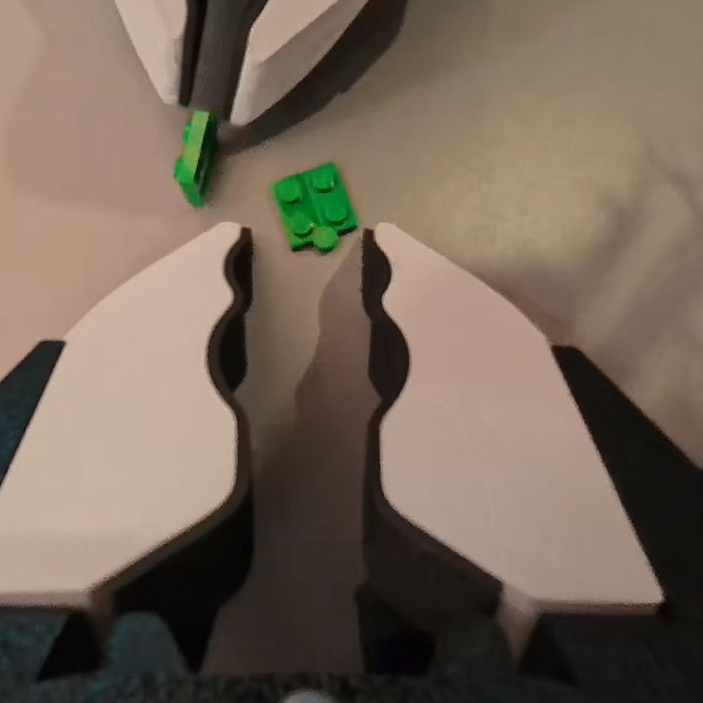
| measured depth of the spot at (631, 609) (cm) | 6.8 |
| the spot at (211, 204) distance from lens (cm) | 14.5 |
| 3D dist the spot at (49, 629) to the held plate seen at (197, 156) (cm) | 9.4 |
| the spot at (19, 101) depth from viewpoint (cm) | 14.3 |
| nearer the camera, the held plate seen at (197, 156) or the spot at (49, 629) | spot at (49, 629) |
